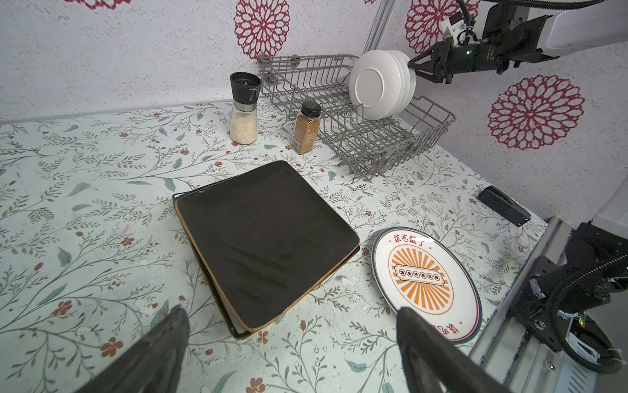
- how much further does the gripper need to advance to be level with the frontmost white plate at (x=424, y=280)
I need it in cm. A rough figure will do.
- 20 cm.
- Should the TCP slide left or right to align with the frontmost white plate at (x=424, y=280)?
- Right.
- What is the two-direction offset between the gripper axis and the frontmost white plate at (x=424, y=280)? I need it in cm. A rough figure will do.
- 22 cm right, then 20 cm down.
